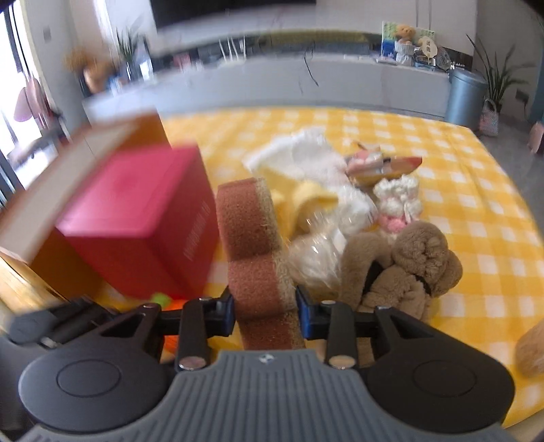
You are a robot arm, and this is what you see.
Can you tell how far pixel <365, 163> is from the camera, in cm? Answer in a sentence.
Pixel <365, 163> sits about 24.0 cm away.
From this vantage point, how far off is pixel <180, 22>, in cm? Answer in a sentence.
It's roughly 128.3 cm from the lens.
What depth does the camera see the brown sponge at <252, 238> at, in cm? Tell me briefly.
About 11.1 cm.
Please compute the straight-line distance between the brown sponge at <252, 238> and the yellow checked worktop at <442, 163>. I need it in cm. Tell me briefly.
roughly 38.4 cm
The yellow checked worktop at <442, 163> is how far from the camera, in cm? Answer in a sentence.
That's 33.5 cm.
